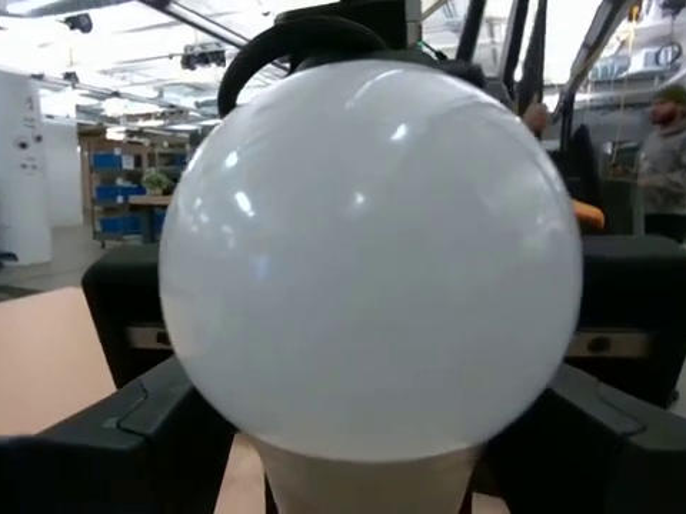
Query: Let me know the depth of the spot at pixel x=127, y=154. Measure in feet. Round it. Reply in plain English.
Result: The distance between the lens and the spot at pixel x=127, y=154 is 17 feet.
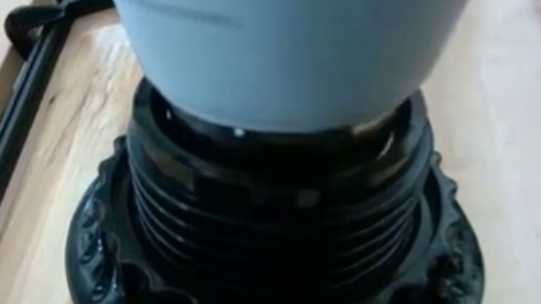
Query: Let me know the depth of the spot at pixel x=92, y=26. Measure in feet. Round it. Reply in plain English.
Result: The distance between the lens and the spot at pixel x=92, y=26 is 2 feet.
